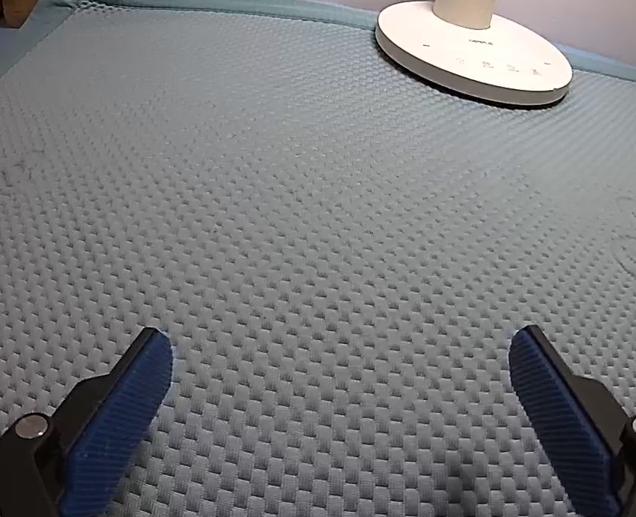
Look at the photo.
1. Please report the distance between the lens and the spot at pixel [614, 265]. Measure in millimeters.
Approximately 185 mm.
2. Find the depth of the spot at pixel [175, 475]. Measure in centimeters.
12.0 cm from the camera.
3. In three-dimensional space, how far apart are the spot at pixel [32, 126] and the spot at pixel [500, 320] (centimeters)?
I get 25.7 cm.
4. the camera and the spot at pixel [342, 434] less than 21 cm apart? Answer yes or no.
yes
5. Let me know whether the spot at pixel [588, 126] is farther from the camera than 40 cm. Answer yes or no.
no
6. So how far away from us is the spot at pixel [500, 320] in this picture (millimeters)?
It's 163 mm away.
